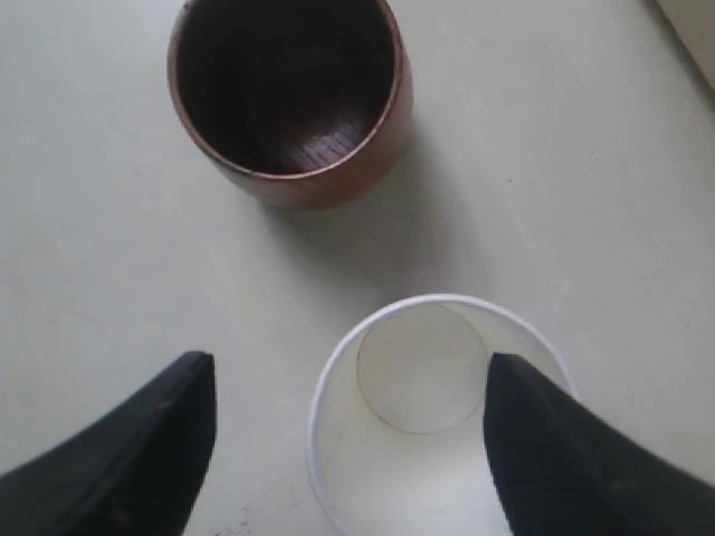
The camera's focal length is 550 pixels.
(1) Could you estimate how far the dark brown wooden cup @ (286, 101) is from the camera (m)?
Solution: Around 0.213 metres
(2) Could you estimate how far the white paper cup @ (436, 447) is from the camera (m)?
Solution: Around 0.210 metres
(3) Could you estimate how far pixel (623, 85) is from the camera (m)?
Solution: Around 0.223 metres
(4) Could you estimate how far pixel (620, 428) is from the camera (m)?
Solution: Around 0.220 metres
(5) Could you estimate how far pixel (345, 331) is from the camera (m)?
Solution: Around 0.226 metres
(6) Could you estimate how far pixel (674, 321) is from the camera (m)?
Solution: Around 0.220 metres
